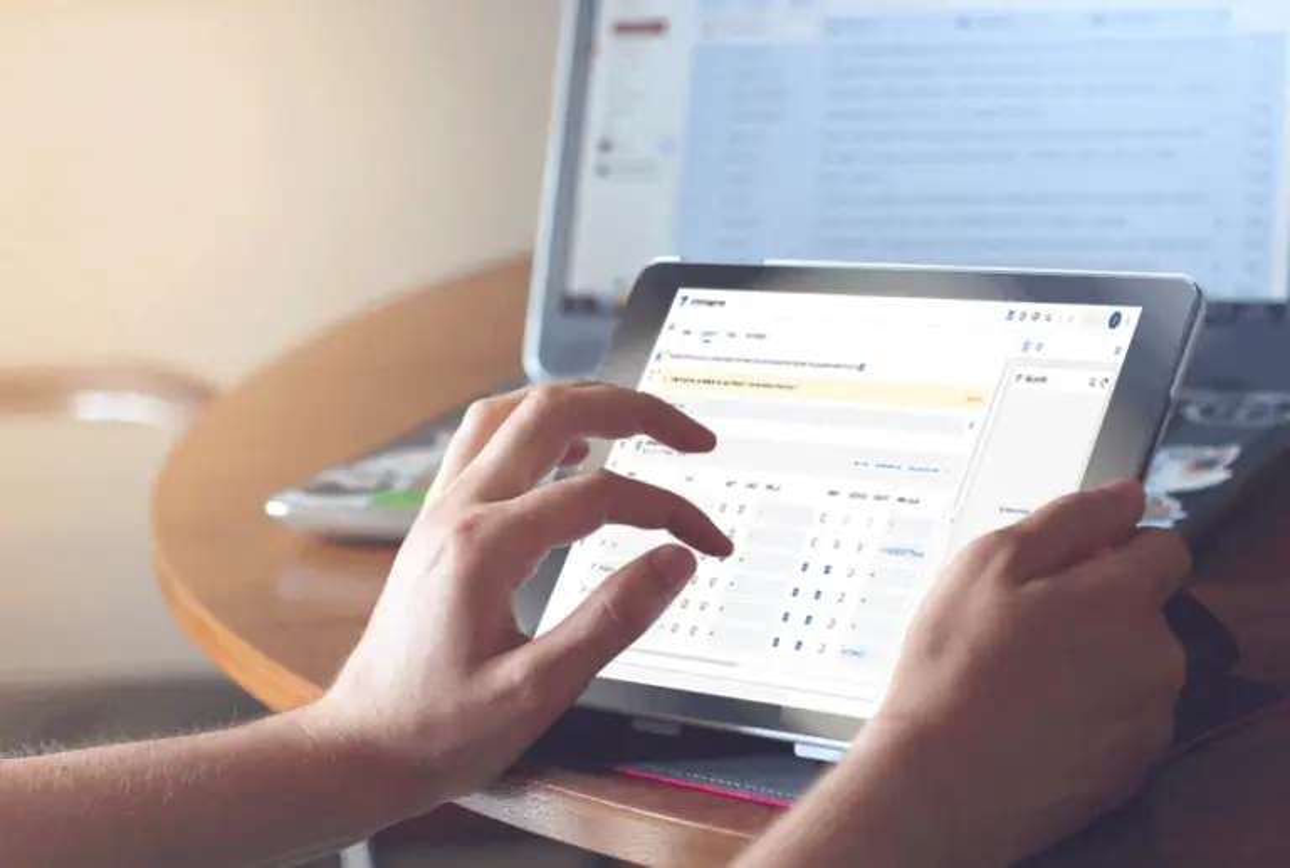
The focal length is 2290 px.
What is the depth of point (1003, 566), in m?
0.768
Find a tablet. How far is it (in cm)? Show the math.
Pixel: (859, 459)
Opposite edges: (541, 630), (1181, 277)
Apparent size = sqrt((1181 - 541)^2 + (630 - 277)^2) = 731 px
True size: about 27.0 cm
Depth = focal length * true size / apparent size = 2290 * 27.0 / 731 = 84.6 cm
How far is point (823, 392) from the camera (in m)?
0.879
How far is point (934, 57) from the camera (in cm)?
114.5
